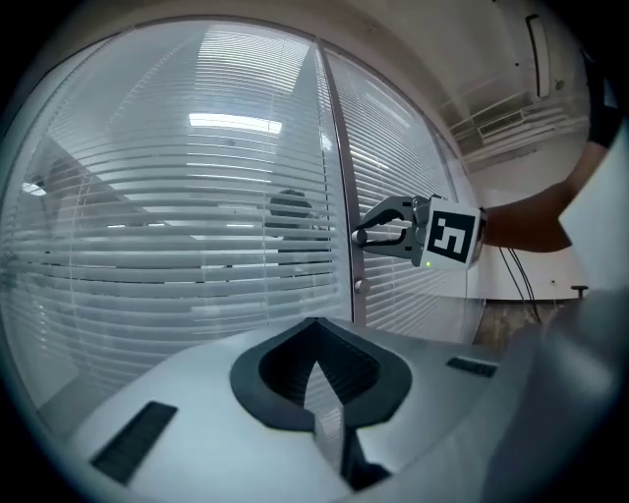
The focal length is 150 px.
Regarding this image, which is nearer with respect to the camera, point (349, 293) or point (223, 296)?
point (223, 296)

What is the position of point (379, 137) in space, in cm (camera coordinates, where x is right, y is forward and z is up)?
(20.6, 39.2, 36.9)

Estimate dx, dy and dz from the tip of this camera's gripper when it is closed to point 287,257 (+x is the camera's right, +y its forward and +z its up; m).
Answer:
(-0.054, 0.124, 0.041)

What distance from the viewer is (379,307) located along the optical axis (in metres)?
0.320

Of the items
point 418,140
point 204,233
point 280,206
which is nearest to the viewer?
point 204,233

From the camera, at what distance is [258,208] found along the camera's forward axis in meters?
0.219

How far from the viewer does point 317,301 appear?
252 millimetres

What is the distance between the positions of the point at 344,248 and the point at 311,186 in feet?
0.441

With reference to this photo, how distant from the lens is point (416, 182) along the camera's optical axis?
1.521 ft

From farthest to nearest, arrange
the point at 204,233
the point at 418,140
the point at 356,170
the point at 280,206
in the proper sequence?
the point at 418,140 → the point at 356,170 → the point at 280,206 → the point at 204,233

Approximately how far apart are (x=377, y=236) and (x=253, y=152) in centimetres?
30.5

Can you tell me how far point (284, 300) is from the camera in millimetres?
226

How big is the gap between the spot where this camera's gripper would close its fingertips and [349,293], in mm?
183

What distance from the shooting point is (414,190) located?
447 millimetres

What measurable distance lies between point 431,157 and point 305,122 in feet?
2.536

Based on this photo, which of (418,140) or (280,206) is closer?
(280,206)

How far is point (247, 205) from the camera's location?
21.1cm

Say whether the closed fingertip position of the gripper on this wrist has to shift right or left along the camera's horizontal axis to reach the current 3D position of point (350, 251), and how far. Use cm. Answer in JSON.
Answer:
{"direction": "right", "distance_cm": 5.8}

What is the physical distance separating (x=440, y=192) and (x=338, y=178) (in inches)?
26.20

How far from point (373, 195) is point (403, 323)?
0.360 meters

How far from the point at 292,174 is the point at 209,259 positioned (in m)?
0.196

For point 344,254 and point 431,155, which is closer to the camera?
point 344,254

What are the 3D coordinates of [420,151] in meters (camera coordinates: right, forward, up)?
(0.488, 0.537, 0.464)

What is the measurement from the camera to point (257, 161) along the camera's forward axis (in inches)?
8.69

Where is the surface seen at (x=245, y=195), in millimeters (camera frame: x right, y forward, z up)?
(-111, 210, 86)

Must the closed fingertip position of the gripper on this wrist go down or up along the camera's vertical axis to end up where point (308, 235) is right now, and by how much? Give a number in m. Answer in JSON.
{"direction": "up", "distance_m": 0.079}

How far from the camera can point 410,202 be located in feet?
0.645
